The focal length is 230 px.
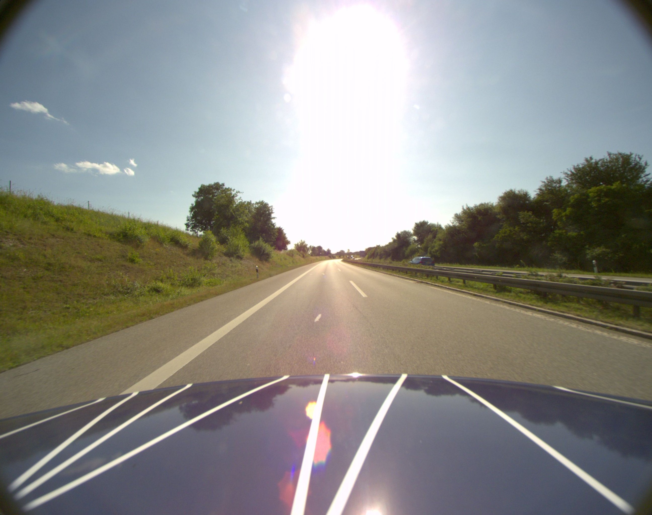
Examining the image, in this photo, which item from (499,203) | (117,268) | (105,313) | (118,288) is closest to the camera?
(105,313)

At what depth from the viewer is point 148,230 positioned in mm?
18406

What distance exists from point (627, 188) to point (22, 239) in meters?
39.5

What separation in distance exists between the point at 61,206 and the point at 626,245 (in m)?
40.3

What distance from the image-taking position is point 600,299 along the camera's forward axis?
199 inches

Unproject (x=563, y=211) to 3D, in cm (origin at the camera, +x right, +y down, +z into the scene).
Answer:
(2330, -477, 2263)

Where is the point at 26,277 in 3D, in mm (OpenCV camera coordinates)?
(-10469, 597, 7973)

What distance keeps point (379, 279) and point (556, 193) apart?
24.2 metres

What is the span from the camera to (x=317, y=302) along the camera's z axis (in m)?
8.45

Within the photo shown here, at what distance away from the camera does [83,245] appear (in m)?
11.6

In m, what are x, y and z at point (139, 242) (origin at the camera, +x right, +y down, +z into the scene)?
(-12.27, -1.16, 14.96)

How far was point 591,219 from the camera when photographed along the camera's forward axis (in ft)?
65.3

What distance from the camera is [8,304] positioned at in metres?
6.67

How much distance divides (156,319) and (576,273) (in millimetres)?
25870

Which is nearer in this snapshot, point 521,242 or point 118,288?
point 118,288

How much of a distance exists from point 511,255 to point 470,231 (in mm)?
8605

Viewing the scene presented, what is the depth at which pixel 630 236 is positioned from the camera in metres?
17.4

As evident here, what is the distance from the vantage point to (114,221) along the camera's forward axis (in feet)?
54.3

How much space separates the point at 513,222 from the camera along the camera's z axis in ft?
95.3

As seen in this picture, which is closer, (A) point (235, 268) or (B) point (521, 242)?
(A) point (235, 268)

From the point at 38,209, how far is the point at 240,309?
12.8m

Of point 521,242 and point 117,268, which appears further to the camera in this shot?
point 521,242

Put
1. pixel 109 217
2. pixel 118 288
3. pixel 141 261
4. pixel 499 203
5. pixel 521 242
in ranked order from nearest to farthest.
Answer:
pixel 118 288
pixel 141 261
pixel 109 217
pixel 521 242
pixel 499 203
